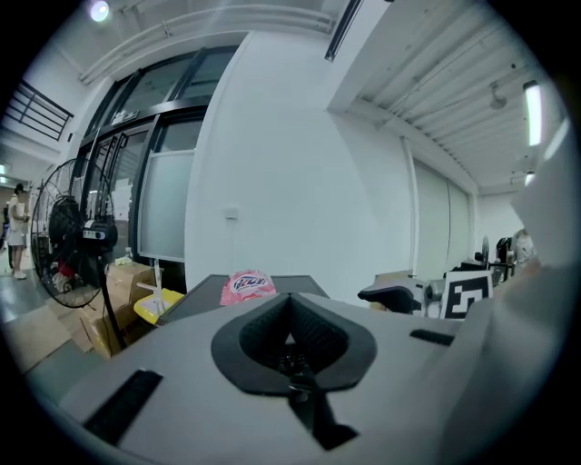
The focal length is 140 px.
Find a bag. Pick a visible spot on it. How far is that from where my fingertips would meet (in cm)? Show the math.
Where the fingertips would meet: at (299, 292), depth ~ 11.0 cm
Bag: at (247, 284), depth ~ 52.5 cm
Ahead = object depth - fingertip depth = 52.5 - 11.0 = 41.5 cm
Right of the fingertips ~ -18.1 cm
Down from the fingertips ~ 17.4 cm
Straight-line distance = sqrt(ahead**2 + right**2 + down**2) = sqrt(41.5**2 + (-18.1)**2 + 17.4**2) = 48.5 cm
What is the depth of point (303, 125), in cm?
107.4
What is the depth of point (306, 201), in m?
1.08
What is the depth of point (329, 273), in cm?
112.4
